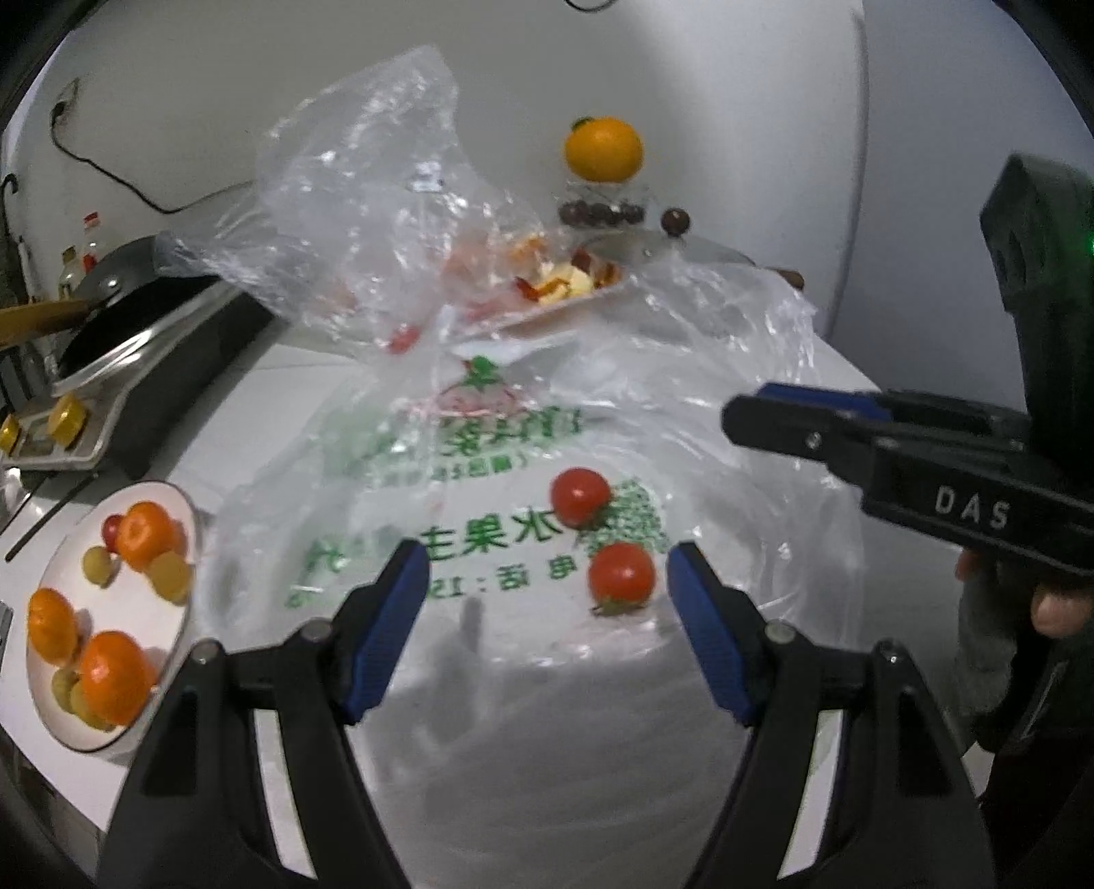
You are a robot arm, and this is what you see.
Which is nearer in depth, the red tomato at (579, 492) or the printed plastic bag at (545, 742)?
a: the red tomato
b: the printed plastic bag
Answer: b
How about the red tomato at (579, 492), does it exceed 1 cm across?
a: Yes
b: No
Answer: a
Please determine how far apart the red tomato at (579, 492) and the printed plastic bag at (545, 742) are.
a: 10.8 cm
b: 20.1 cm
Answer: a
